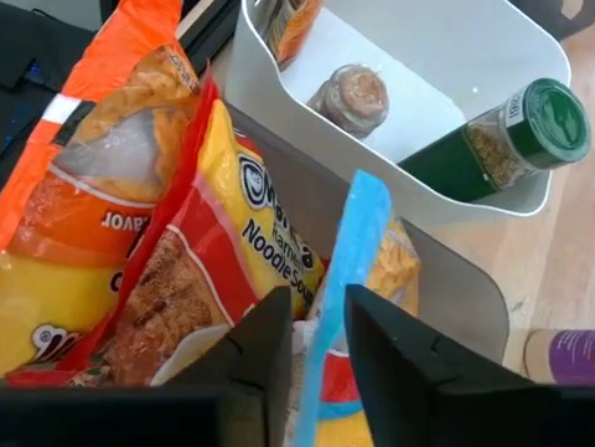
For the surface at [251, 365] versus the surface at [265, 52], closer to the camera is the surface at [251, 365].
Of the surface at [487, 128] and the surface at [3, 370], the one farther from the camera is the surface at [487, 128].
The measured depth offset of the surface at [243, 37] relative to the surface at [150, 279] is 0.072 metres.
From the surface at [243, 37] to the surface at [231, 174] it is 0.086 metres.
